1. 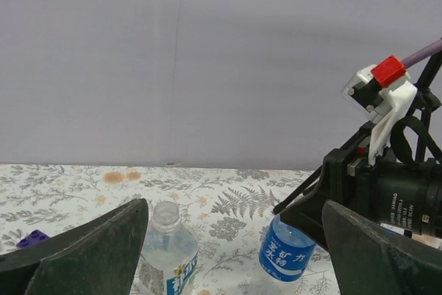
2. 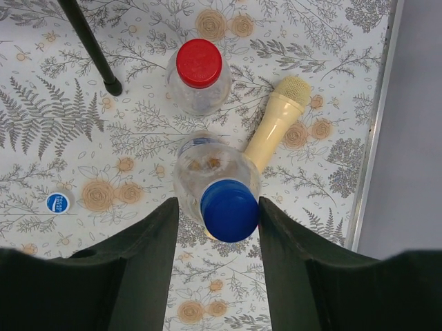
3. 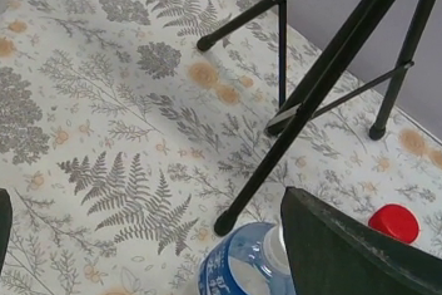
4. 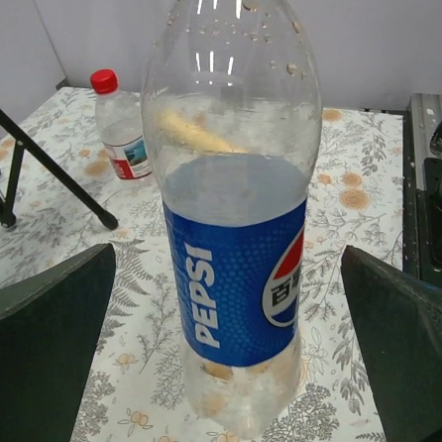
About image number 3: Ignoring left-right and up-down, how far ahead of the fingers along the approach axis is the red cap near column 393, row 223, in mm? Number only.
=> 99
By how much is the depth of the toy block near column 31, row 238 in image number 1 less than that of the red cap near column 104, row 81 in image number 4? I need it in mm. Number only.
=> 72
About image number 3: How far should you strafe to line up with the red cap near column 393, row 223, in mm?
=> right: 177
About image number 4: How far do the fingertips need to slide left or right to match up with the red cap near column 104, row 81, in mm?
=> left: 156
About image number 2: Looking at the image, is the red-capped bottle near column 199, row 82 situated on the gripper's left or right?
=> left
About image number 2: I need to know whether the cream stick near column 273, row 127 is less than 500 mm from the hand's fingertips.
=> Yes
